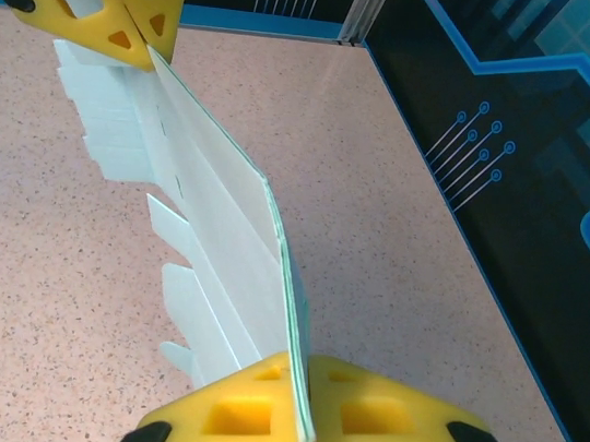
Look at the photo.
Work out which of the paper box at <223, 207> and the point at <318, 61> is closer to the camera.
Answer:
paper box at <223, 207>
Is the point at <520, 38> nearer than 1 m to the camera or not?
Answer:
Yes.
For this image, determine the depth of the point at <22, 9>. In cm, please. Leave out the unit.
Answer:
10.8
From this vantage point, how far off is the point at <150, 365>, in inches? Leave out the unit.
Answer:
16.1
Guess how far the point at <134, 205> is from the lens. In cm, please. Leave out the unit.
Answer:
49.1
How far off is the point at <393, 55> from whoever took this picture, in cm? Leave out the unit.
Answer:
78.3
